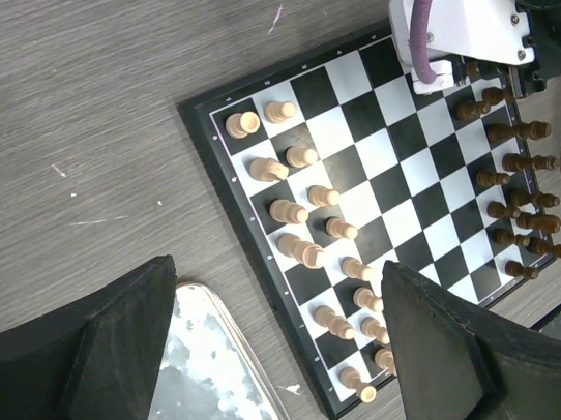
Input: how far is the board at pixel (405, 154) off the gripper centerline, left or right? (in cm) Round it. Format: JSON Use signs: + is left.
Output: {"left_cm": -10}
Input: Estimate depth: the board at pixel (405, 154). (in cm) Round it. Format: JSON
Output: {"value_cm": 37}
